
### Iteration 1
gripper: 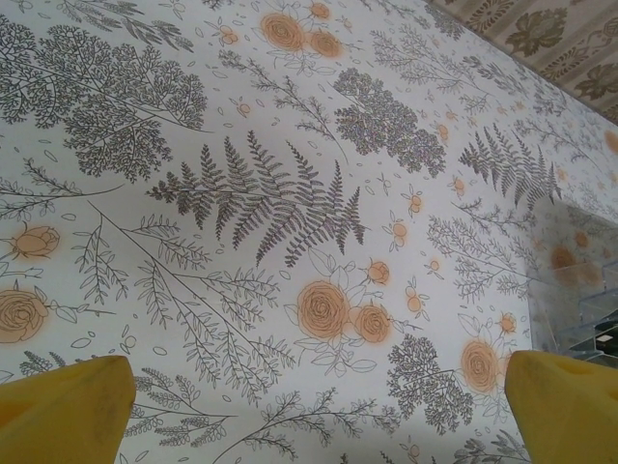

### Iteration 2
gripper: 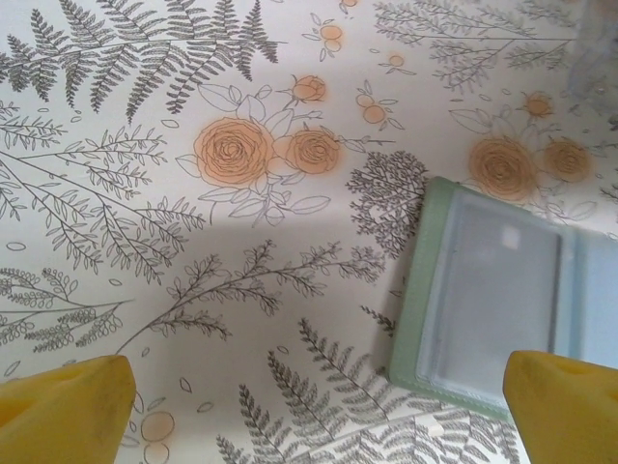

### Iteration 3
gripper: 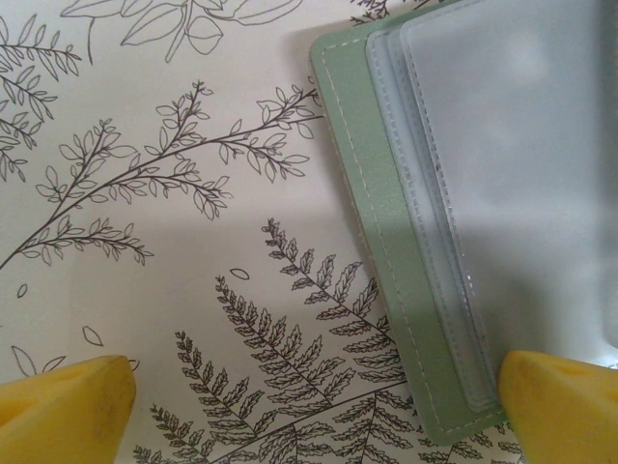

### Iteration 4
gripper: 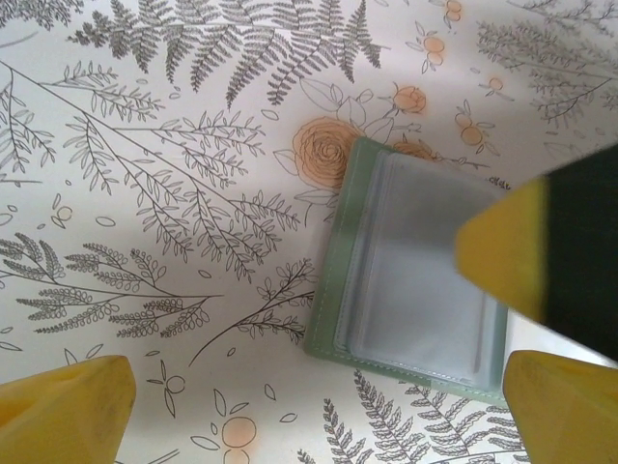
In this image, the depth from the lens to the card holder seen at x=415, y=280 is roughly 16.7cm.
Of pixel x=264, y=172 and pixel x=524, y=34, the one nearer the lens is pixel x=264, y=172.
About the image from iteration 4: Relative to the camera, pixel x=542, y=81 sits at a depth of 22.7cm.
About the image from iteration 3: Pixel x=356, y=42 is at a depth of 8.7cm.
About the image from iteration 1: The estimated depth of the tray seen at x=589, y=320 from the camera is 30.5cm.
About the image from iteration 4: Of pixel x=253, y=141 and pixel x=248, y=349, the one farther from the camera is pixel x=253, y=141.
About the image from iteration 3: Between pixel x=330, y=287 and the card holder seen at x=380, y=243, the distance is 1.9cm.
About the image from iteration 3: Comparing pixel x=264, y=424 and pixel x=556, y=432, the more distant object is pixel x=264, y=424.
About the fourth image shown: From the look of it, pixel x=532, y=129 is 21.4cm from the camera.
